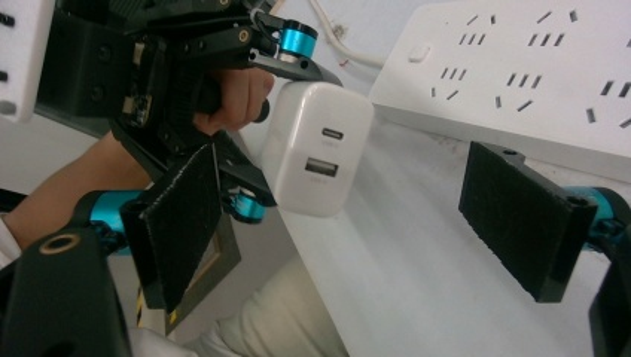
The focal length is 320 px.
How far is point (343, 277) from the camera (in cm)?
23.7
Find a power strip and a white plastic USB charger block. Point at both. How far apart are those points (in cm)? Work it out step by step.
Power strip: pixel (505, 75), depth ≈ 18.0 cm
White plastic USB charger block: pixel (320, 121), depth ≈ 11.3 cm
Offset in the image plane ≈ 11.1 cm
Depth offset = 18.0 - 11.3 = 6.7 cm
Straight-line distance = √(offset in the image plane² + depth offset²) = √(11.1² + 6.7²) = 13.0 cm
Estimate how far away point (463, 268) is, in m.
0.185
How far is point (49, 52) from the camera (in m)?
0.138
